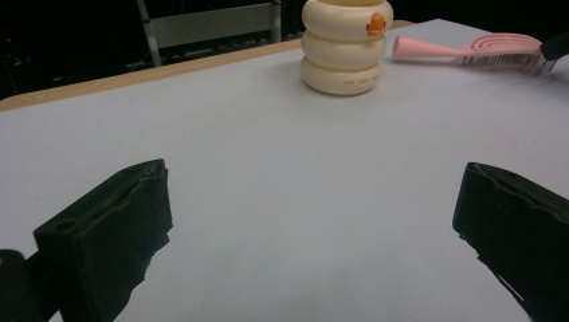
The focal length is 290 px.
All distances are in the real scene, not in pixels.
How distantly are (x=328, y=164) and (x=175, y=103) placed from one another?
0.658ft

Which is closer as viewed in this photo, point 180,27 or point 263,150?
point 263,150

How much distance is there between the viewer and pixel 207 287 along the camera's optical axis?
0.173 meters

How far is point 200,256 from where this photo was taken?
0.189 metres

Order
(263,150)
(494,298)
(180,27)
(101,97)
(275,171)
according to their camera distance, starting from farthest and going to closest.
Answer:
(180,27), (101,97), (263,150), (275,171), (494,298)

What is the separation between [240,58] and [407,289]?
1.461 feet

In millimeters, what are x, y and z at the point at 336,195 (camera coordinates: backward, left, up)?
(-232, -41, -27)

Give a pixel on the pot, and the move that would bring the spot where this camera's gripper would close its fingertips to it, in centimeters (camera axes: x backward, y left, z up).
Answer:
[345,46], offset (-20.5, -5.7, 13.3)

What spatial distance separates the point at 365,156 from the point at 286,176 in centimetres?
7.8

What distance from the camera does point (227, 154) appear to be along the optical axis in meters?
0.271

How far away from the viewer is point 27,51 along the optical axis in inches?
57.66

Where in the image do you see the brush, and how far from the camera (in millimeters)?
[475,52], 415 millimeters

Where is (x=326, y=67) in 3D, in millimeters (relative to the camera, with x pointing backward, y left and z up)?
(-341, -50, 110)

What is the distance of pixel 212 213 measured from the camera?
0.711 ft

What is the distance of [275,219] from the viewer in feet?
0.700

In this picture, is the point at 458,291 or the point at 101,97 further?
the point at 101,97

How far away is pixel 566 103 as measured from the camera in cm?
34.7

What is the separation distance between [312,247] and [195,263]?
0.076 m

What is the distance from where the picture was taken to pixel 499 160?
266 millimetres
